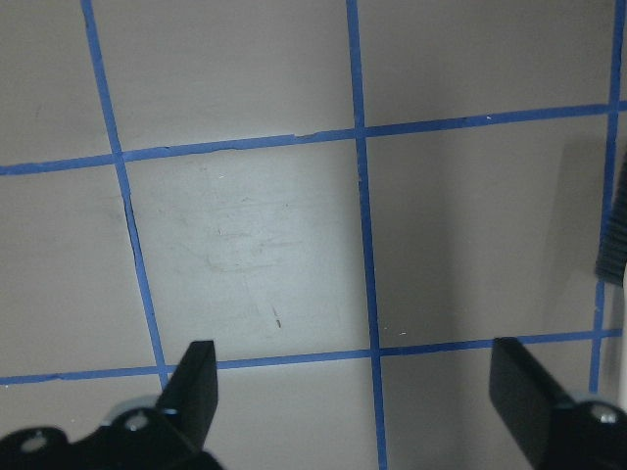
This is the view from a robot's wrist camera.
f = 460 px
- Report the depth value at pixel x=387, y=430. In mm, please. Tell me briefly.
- The range from the camera to pixel x=387, y=430 is 527mm.
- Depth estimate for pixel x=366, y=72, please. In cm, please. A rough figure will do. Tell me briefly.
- Looking through the camera, pixel x=366, y=72 is about 43cm away.
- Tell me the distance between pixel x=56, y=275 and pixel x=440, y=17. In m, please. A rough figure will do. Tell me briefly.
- The segment joining pixel x=56, y=275 and pixel x=440, y=17 has a length of 0.46m.
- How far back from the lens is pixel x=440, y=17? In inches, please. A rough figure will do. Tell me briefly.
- From the lens, pixel x=440, y=17 is about 16in away.
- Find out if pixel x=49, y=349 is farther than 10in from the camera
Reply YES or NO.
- YES.
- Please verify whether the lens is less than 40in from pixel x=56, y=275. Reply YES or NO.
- YES.
